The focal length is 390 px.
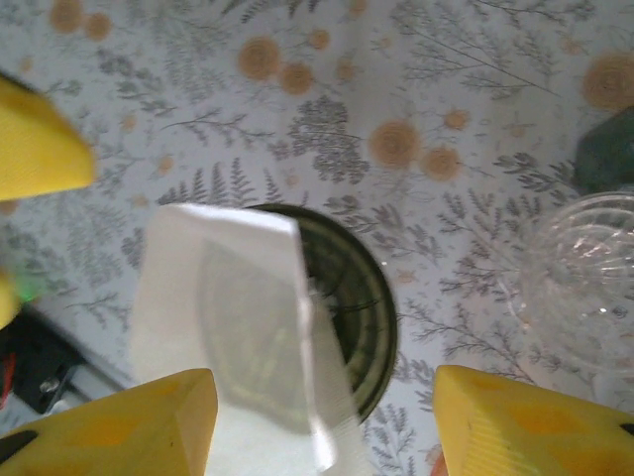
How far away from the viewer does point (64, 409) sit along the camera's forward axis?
379mm

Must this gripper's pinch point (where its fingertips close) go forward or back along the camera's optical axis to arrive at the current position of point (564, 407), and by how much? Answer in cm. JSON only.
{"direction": "back", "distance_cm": 2.4}

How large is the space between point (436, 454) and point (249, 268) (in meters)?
0.26

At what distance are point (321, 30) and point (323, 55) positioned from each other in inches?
0.89

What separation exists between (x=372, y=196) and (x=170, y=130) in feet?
0.66

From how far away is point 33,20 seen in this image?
39.7 centimetres

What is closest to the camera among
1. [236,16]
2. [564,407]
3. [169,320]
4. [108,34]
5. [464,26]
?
[564,407]

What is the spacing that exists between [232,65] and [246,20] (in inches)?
1.72

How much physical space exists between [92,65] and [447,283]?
1.303 ft

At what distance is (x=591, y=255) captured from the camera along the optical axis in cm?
29.2

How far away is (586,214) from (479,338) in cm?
12.8

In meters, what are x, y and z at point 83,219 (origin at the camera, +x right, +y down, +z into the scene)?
(-0.234, -0.018, 0.380)

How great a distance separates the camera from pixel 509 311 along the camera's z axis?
306 mm

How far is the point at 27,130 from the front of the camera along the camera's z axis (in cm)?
13.1

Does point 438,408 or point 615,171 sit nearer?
point 438,408

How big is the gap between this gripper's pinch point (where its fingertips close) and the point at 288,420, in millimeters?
78

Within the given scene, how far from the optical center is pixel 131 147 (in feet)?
1.22

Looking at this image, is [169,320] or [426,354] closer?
[169,320]

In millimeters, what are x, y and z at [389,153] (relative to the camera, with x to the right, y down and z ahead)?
(59, -71, 327)

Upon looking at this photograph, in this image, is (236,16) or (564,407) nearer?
(564,407)

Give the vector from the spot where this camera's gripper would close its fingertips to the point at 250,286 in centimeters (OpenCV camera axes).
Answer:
(-3.1, -1.5, 7.0)

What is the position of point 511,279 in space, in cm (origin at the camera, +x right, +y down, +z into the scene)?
(15.3, 3.3, 30.6)

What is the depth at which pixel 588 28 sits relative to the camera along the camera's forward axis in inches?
11.82

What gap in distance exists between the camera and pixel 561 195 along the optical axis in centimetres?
30.1

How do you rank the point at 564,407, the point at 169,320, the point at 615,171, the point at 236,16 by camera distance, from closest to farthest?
1. the point at 564,407
2. the point at 169,320
3. the point at 615,171
4. the point at 236,16

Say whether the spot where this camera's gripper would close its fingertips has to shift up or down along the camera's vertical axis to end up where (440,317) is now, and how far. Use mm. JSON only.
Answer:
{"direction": "down", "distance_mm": 30}

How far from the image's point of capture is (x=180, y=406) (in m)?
0.07
